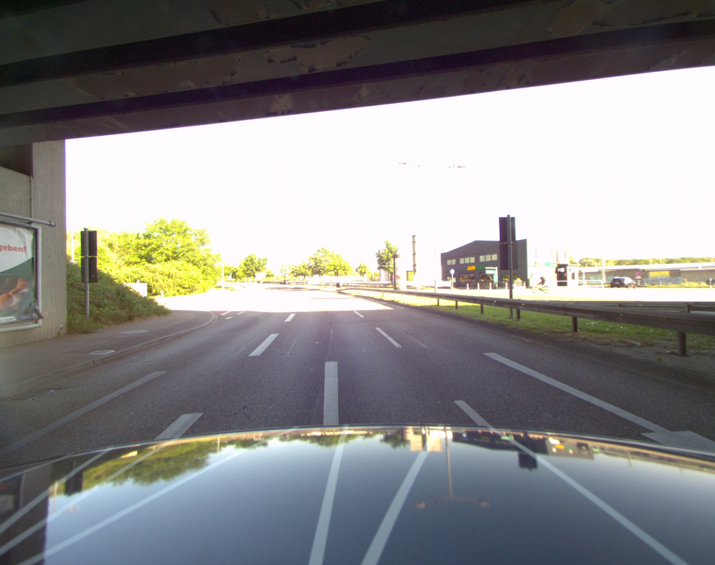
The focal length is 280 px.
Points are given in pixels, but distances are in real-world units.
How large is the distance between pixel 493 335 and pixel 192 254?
5527 cm

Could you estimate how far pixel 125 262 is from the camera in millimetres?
51301

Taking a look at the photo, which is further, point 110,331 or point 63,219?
point 110,331

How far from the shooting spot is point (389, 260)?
182ft

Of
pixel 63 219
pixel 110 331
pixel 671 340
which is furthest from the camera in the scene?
pixel 110 331

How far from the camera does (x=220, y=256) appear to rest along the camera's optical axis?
180ft

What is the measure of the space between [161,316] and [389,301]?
1418 centimetres

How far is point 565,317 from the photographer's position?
670 centimetres

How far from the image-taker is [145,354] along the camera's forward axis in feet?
23.8

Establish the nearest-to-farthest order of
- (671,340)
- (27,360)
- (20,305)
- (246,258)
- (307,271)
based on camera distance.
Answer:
1. (671,340)
2. (27,360)
3. (20,305)
4. (246,258)
5. (307,271)

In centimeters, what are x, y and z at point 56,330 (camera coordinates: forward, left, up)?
(779, 873, -138)

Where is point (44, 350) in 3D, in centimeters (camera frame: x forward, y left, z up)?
(684, 799, -174)

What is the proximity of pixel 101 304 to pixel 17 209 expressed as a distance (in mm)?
4879

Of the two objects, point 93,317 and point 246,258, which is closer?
point 93,317

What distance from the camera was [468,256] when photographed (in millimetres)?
52081

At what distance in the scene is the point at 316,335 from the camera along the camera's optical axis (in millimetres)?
9051

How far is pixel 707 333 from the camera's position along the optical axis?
13.7 feet

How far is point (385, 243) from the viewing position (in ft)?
183

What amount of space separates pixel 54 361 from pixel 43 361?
0.60 feet

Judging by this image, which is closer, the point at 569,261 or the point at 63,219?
the point at 63,219

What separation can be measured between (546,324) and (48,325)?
14747mm

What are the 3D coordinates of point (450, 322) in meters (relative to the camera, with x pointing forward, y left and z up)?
(10.98, -3.57, -1.54)

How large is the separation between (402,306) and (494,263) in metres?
35.8
